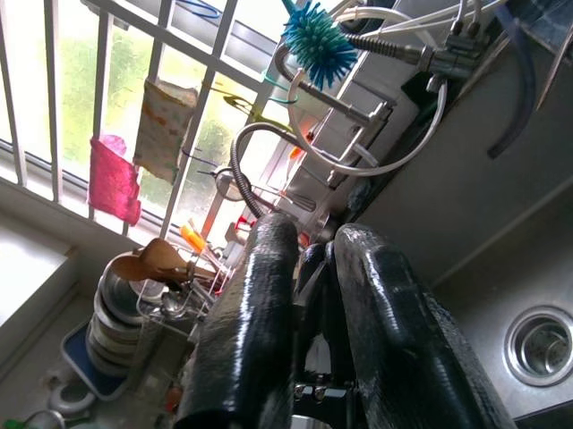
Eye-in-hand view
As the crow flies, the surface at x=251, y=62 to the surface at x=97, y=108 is 35.5 cm.
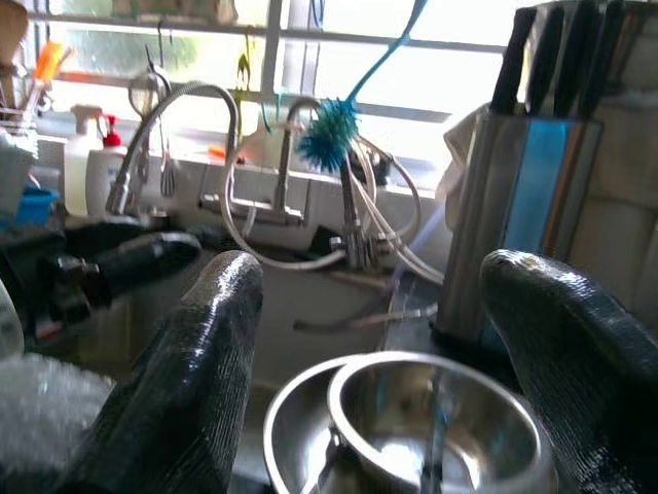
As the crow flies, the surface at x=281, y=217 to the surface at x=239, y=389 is 58.8 cm.
